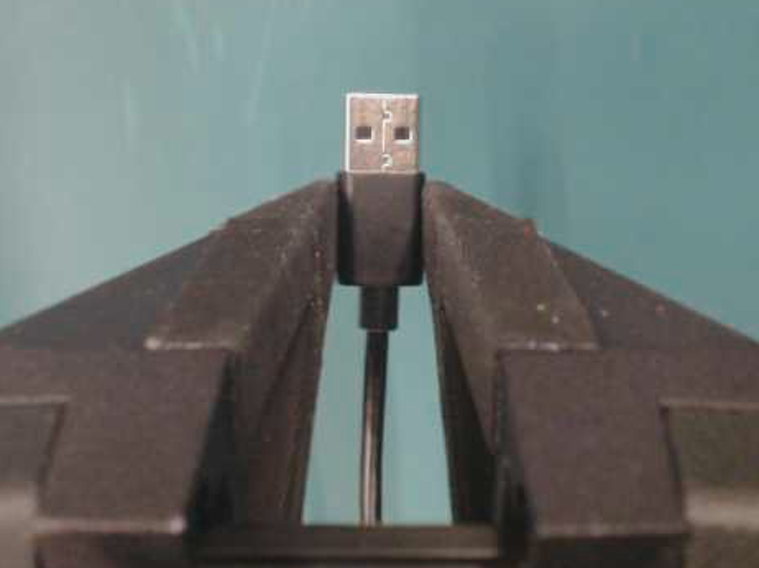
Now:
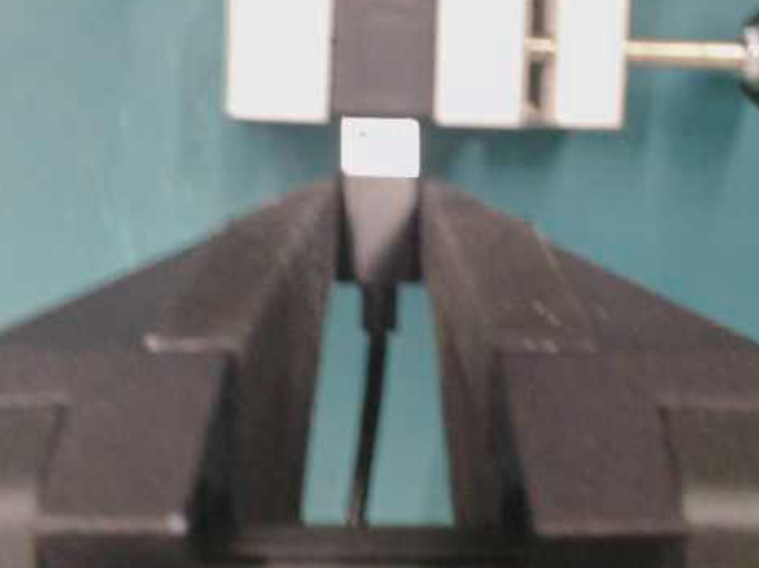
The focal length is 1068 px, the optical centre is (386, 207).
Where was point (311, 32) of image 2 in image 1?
out of view
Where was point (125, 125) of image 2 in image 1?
out of view
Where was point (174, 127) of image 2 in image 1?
out of view
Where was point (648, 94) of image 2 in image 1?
out of view
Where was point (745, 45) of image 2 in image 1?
out of view
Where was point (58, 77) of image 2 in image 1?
out of view
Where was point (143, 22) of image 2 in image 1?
out of view
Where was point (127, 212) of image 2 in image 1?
out of view
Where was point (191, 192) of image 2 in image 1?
out of view
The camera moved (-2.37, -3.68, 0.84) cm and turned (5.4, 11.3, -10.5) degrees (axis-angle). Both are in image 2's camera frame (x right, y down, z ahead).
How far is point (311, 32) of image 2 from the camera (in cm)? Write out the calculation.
Match in image 1: out of view, so can't triangulate
Depth by eye ≈ 13.9 cm
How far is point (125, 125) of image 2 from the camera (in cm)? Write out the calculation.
Match in image 1: out of view, so can't triangulate
Depth by eye ≈ 16.1 cm
